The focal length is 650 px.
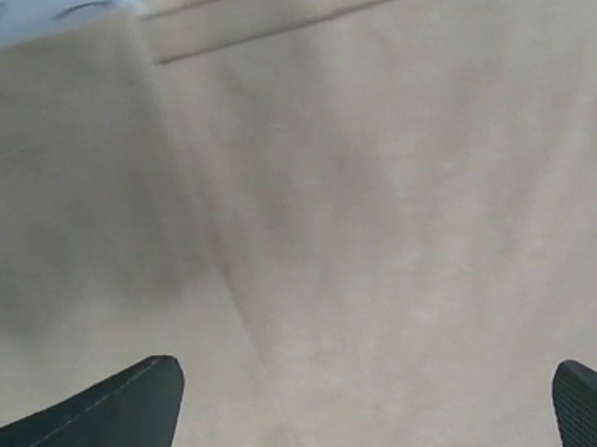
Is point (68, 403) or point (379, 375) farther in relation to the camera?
point (379, 375)

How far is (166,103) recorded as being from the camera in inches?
6.79

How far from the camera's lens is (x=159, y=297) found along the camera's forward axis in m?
0.188

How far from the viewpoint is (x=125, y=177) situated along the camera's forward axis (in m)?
0.175

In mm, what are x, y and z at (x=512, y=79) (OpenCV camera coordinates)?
(67, -45, 199)

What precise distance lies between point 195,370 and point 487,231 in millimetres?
106

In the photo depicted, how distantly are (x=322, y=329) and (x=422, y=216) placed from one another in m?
0.049

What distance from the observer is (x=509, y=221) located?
0.216 metres

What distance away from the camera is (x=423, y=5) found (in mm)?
184

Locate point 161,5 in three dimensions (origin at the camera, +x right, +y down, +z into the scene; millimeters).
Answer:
(-32, -52, 165)

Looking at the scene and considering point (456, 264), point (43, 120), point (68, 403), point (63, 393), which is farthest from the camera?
point (456, 264)

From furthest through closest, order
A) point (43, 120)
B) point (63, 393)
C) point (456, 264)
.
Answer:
point (456, 264) → point (63, 393) → point (43, 120)

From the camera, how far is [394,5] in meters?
0.181

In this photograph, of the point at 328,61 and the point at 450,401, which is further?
the point at 450,401

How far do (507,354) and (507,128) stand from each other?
0.088 meters

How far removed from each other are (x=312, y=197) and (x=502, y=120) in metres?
0.066

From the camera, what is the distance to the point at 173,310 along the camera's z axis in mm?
190

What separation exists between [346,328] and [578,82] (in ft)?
0.362

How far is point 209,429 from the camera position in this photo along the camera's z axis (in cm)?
20.7

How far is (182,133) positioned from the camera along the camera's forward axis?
176 millimetres

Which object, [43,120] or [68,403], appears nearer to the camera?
[68,403]

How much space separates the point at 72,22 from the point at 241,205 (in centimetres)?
6.1

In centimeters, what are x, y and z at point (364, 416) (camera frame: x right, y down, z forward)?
(2.4, 6.9, 22.5)
